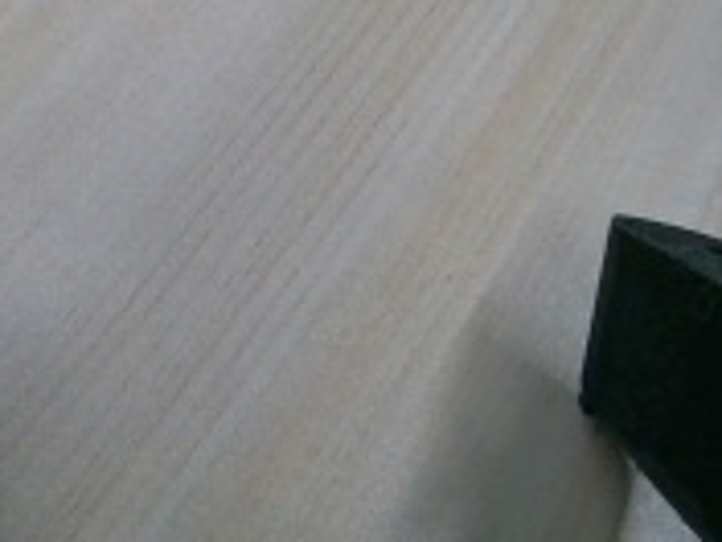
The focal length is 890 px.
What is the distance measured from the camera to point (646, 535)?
0.11 meters

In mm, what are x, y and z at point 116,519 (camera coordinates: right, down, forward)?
(-27, 27, 96)

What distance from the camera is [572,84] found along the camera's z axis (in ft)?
0.43

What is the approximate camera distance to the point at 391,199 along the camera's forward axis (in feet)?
0.39

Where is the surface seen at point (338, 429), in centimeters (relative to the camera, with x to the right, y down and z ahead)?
(-0.3, 1.8, 10.5)

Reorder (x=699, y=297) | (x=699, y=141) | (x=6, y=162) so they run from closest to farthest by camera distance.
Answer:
(x=699, y=297) < (x=6, y=162) < (x=699, y=141)

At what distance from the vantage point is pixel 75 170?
0.11 m

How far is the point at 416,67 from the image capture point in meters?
0.13

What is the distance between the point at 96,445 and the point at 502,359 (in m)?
0.05

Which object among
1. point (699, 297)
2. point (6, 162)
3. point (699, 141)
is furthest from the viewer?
point (699, 141)

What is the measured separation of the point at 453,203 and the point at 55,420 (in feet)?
0.19

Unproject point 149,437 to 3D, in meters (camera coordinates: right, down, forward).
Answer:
(-0.024, 0.019, 0.100)

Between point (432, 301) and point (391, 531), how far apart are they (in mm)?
28

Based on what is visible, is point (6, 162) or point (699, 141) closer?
point (6, 162)

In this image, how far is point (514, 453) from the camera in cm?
10.9

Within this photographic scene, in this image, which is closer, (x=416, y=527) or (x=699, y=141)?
(x=416, y=527)

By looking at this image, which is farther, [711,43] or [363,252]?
[711,43]

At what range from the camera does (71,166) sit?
112mm

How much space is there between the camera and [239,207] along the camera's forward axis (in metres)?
0.11

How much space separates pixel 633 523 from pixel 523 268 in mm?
31

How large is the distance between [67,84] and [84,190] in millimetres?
17

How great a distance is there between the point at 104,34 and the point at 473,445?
0.07 metres

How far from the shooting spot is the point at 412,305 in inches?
4.47
